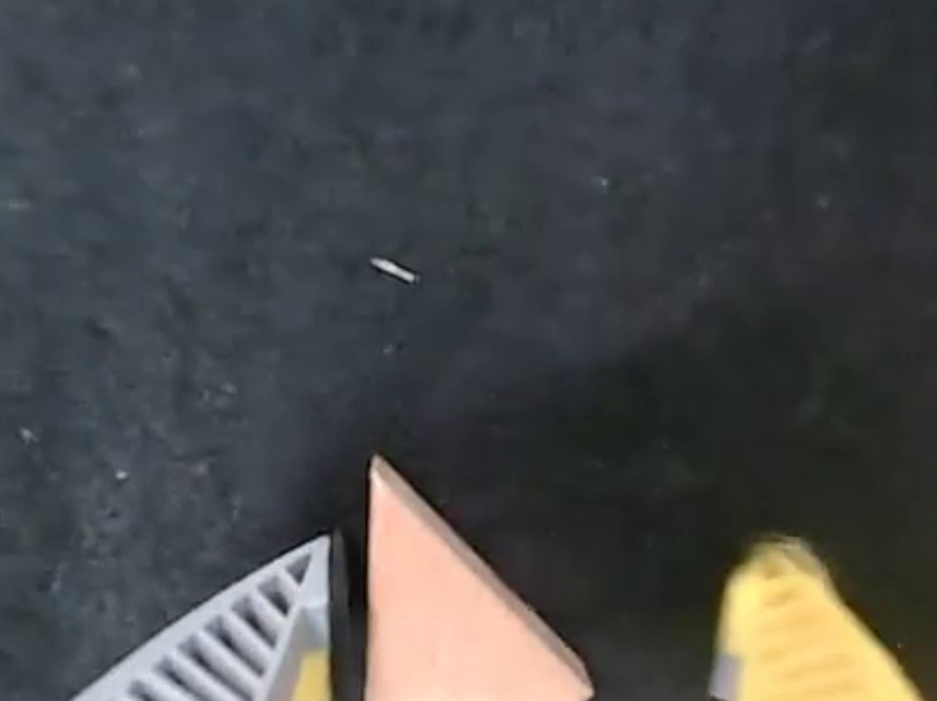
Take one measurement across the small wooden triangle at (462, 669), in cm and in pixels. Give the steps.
Actual size ≈ 2.4 cm
Endpoints: (367, 666), (587, 673)
Apparent size = √((587 − 367)² + (673 − 666)²) = 220 px
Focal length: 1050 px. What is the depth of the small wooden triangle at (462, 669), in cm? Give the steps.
Depth = focal length × actual size / apparent size = 1050 × 2.4 / 220 = 11.5 cm
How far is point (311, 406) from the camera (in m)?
0.110
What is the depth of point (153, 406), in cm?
11.0
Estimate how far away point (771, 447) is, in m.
0.110
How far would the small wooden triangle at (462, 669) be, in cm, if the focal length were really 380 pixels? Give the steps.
Depth = focal length × actual size / apparent size = 380 × 2.4 / 220 = 4.1 cm
